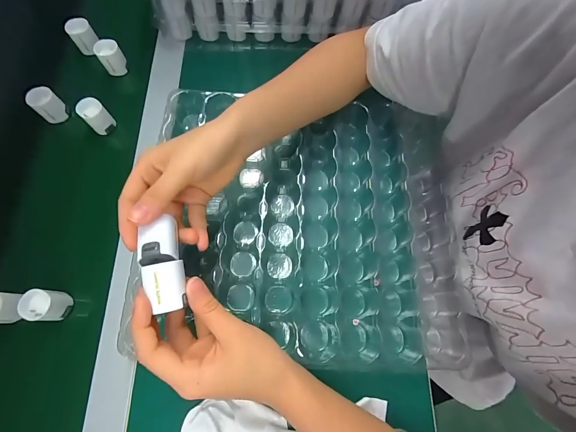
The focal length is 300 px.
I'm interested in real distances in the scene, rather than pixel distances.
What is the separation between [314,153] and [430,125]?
0.475 feet

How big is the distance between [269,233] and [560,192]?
0.26m

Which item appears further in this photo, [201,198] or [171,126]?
[171,126]

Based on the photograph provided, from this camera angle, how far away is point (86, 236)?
446 millimetres

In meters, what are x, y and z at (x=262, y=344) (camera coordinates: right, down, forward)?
(-0.020, 0.100, 0.232)

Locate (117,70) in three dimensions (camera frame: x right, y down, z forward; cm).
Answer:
(-23.9, -20.3, 42.1)

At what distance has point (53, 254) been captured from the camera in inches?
16.96

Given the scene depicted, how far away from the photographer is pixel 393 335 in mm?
329

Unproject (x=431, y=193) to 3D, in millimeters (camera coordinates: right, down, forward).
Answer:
(166, -26, 350)

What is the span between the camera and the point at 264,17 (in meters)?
0.41

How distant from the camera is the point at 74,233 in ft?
1.44

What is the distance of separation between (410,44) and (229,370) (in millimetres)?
322

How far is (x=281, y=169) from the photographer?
14.54 inches

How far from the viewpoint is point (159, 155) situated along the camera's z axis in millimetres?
245

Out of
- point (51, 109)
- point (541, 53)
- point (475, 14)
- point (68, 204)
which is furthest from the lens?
point (68, 204)

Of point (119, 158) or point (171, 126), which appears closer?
point (171, 126)

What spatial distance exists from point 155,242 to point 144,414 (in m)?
0.21

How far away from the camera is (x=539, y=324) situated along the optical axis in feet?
0.75

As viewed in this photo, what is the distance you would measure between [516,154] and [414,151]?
0.15 meters

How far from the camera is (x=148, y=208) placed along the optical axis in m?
0.22

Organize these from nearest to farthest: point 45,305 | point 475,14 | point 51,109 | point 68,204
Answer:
point 475,14
point 45,305
point 51,109
point 68,204

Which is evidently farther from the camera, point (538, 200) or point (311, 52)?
point (311, 52)

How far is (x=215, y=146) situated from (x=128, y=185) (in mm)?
77
